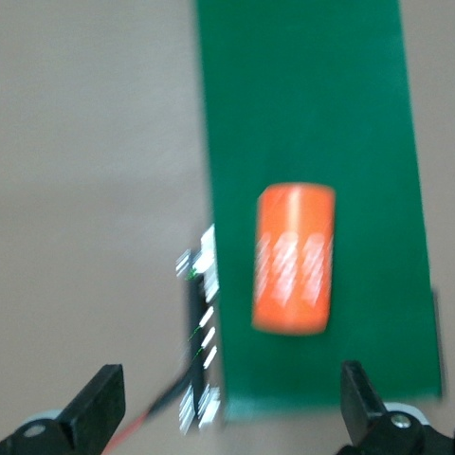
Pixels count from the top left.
depth of the orange cylinder seen at column 295, row 257 - 9.4 inches.
depth of the conveyor belt seen at column 331, row 113 - 10.4 inches.
L/R offset to the conveyor belt seen at column 331, row 113 - 2.5 inches right.
the conveyor belt seen at column 331, row 113 offset above or below gripper aim (wrist camera) - 5.4 inches up.
offset from gripper axis to the orange cylinder seen at column 295, row 257 - 1.4 inches right, then 1.5 inches up.
